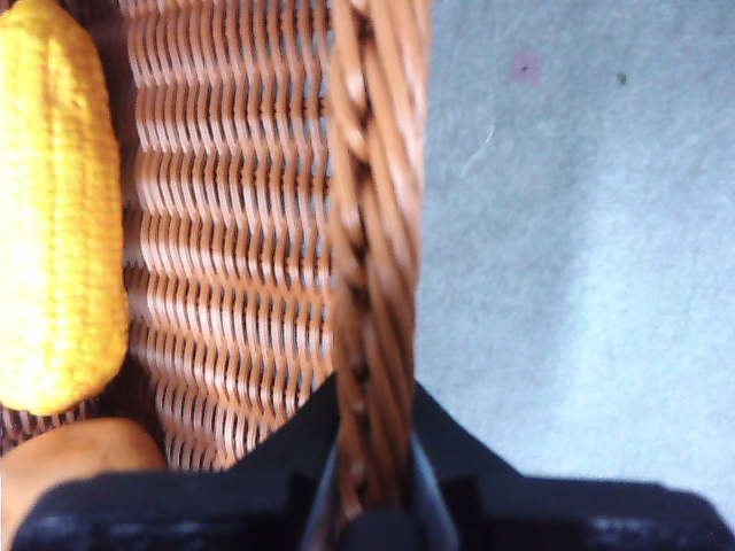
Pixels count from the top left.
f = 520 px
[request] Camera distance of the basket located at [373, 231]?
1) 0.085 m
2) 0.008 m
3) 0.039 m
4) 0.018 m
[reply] 1)
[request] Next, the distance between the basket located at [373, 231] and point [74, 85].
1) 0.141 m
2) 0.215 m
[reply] 1)
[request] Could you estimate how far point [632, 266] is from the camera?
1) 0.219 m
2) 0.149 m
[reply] 1)
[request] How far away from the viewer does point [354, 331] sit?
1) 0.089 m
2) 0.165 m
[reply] 1)
